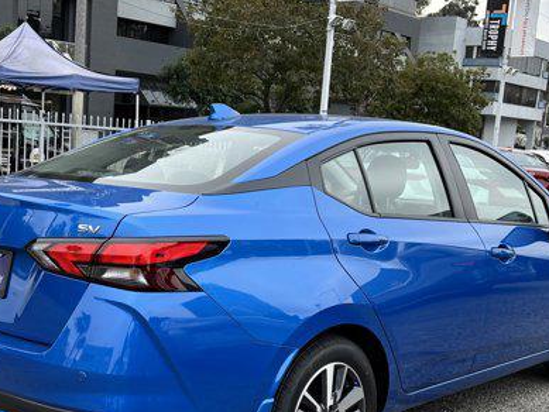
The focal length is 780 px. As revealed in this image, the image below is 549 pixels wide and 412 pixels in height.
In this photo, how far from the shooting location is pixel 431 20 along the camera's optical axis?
7499 centimetres

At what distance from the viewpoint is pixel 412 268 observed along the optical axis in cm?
344

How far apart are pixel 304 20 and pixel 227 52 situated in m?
2.49

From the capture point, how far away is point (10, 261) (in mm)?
2740

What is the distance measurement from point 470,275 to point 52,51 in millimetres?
14170

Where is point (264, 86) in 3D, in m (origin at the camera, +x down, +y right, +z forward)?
(-3.73, -0.32, 24.90)

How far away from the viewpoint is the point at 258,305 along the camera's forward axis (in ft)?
9.03

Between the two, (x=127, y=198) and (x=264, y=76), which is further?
(x=264, y=76)

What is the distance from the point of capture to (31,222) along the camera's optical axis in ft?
8.81

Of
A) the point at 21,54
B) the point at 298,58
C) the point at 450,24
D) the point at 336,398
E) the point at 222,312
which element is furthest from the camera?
the point at 450,24

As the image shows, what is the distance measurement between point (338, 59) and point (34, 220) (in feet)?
72.5

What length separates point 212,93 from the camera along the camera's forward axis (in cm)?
3927

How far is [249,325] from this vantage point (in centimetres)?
271

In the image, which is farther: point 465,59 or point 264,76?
point 465,59

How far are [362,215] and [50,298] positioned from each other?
1.37m

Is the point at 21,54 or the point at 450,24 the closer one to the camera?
the point at 21,54

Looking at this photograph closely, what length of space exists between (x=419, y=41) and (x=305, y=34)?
52114 mm

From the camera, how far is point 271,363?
9.14 ft

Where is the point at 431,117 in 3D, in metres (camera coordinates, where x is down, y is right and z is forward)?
(-4.23, 7.55, 38.36)

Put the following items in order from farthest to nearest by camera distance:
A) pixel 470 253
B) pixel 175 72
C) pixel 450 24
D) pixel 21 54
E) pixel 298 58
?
pixel 450 24
pixel 175 72
pixel 298 58
pixel 21 54
pixel 470 253

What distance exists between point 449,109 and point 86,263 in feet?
120

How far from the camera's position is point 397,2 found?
6414 cm

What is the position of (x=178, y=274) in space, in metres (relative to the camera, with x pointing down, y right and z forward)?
(0.23, -0.32, 2.61)
